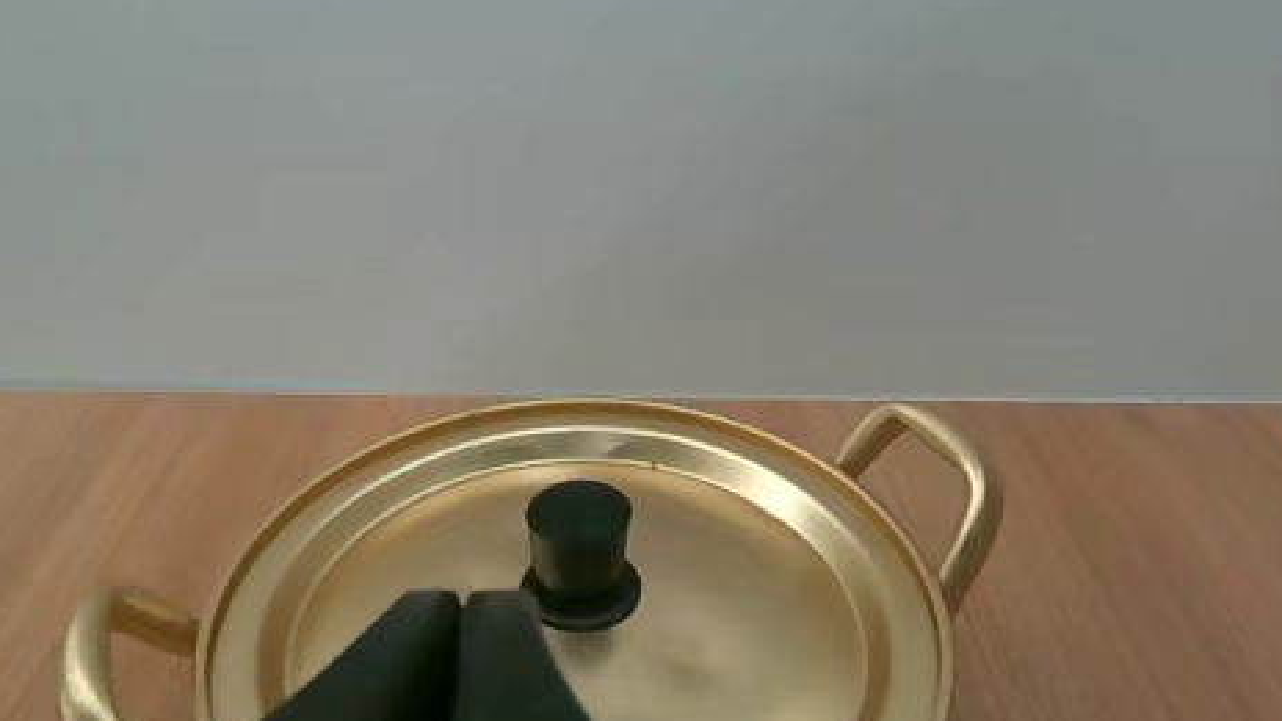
the small black knob overall length: 3.0 cm.
object width the small black knob: 1.9 cm.
depth reading for the lid: 21.4 cm.
Euclidean the lid at [769, 683]–the small black knob at [584, 587]: 4.2 cm.
